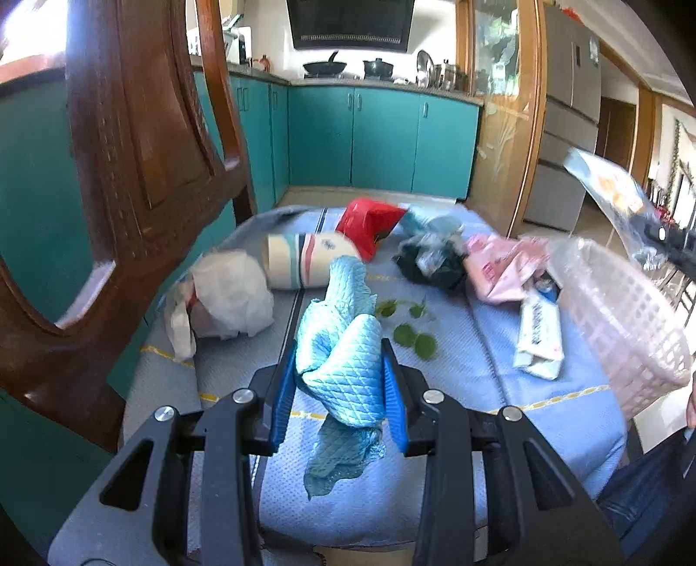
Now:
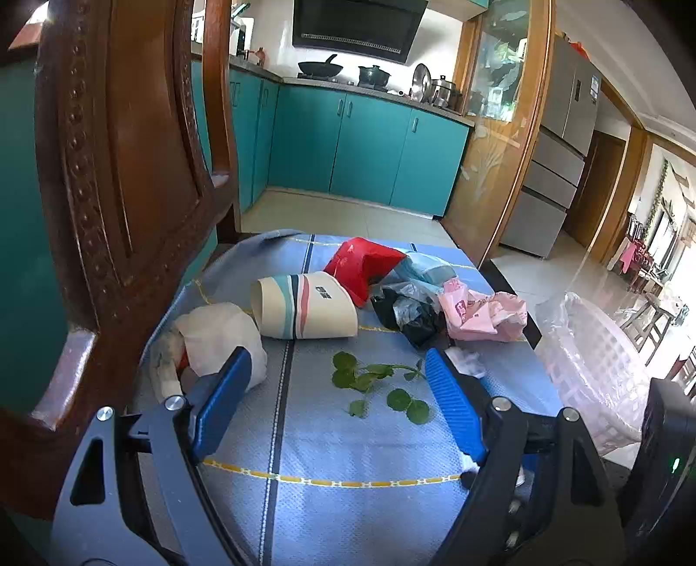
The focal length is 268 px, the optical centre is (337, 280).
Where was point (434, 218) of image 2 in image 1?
[457, 201]
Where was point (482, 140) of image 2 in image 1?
[493, 117]
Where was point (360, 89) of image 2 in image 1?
[366, 82]
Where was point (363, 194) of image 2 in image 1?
[384, 185]
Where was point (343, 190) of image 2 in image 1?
[364, 183]
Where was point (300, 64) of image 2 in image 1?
[305, 66]
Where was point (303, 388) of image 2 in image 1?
hidden
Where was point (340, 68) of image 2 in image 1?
[344, 64]
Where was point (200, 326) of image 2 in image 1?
[208, 264]
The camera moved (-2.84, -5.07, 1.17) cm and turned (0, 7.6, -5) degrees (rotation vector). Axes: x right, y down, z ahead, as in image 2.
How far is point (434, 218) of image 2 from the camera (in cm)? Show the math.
Match in image 1: (457, 201)
Lens distortion: too large to triangulate
Depth: about 189.7 cm
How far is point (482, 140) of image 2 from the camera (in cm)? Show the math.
Match in image 1: (493, 117)
Lens distortion: too large to triangulate
Depth: about 135.8 cm
